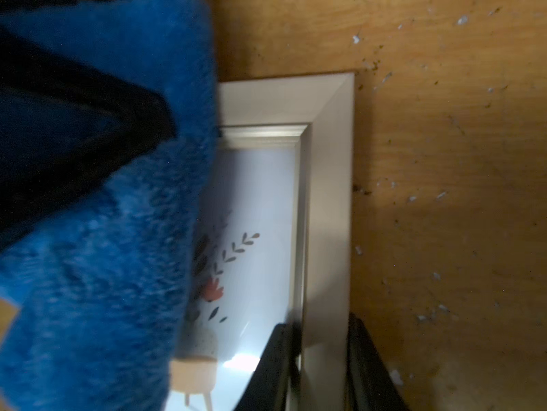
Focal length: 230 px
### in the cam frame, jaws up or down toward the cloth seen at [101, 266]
Up.

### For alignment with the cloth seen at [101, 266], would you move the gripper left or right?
Left.

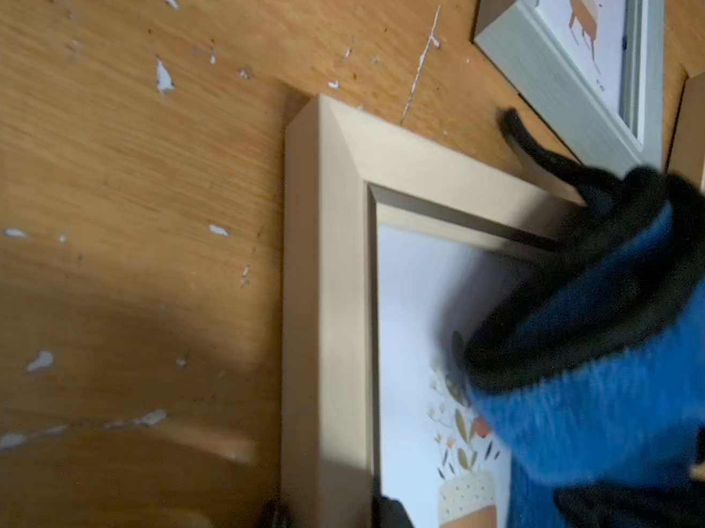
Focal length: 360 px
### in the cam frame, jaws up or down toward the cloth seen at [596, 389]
Up.

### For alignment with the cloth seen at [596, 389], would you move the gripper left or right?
Right.

